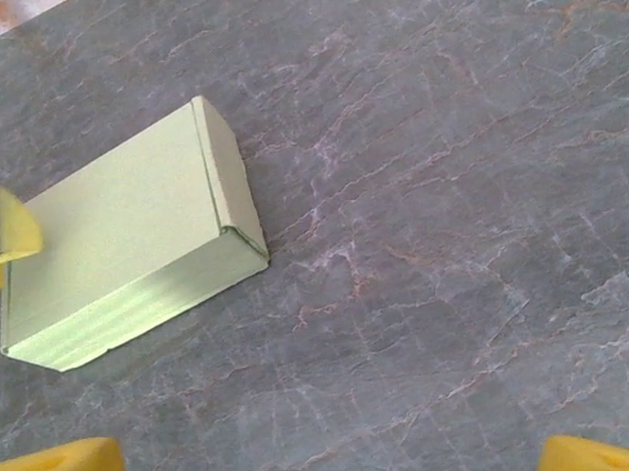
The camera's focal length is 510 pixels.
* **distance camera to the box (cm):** 26
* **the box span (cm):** 16
